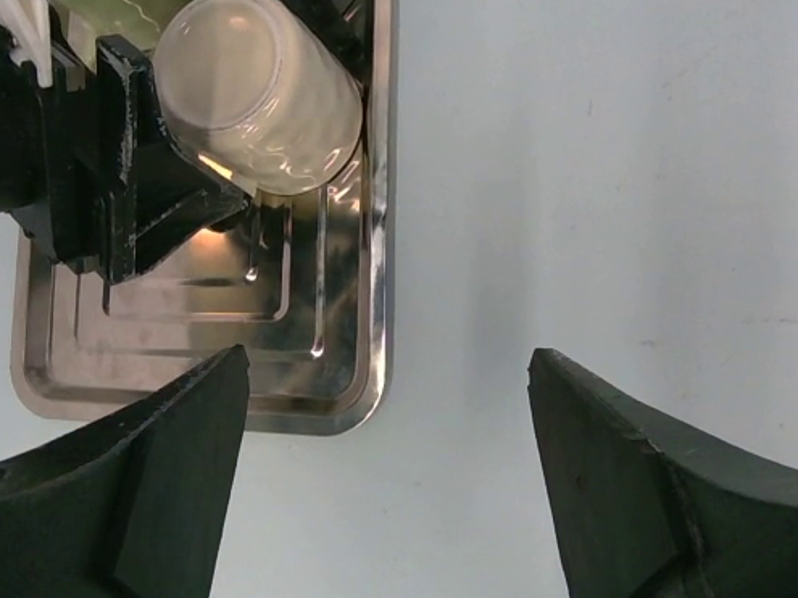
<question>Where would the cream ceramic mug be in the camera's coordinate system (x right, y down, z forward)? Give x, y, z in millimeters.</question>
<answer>(-65, -92, 293)</answer>
